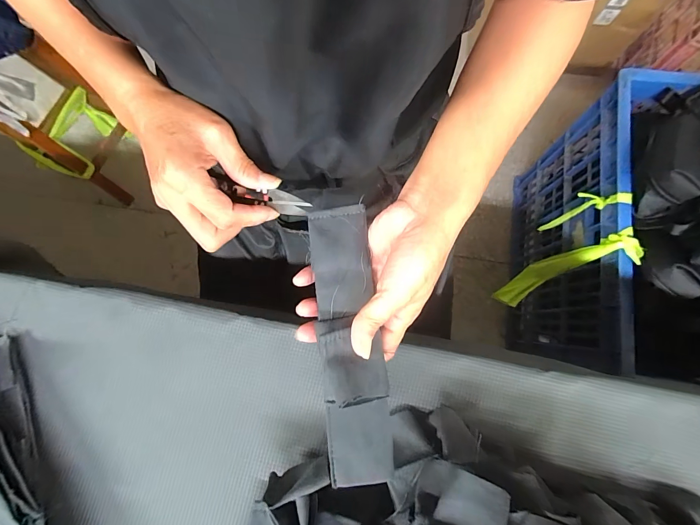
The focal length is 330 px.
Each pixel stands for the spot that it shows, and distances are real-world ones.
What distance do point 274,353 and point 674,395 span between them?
0.373 meters

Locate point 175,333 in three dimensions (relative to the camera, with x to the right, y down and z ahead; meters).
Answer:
(-0.174, 0.071, 0.328)

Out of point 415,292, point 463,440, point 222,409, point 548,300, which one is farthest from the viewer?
point 548,300

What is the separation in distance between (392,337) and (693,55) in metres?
1.454

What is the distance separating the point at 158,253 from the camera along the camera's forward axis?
1218 mm

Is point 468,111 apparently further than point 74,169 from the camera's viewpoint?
No

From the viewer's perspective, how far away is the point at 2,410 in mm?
296

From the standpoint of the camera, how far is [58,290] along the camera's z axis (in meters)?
0.331

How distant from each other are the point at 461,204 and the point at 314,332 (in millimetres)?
142

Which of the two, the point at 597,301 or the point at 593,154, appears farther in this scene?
the point at 593,154

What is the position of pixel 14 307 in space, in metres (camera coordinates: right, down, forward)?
(-0.333, 0.045, 0.327)

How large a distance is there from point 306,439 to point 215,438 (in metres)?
0.094

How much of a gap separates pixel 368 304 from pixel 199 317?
191 millimetres

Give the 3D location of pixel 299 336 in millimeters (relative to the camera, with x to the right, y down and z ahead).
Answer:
(-39, 57, 252)

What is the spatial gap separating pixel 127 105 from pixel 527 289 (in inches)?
36.91

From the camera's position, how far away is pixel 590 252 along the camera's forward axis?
0.670 meters

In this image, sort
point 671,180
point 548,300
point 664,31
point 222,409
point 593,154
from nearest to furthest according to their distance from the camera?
1. point 222,409
2. point 671,180
3. point 593,154
4. point 548,300
5. point 664,31

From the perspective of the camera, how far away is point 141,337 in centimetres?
32.6

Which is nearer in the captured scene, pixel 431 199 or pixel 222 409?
pixel 431 199

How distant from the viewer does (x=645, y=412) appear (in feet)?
0.980

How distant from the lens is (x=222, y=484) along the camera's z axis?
1.024 ft

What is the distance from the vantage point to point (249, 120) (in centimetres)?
22.6

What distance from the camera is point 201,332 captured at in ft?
1.073
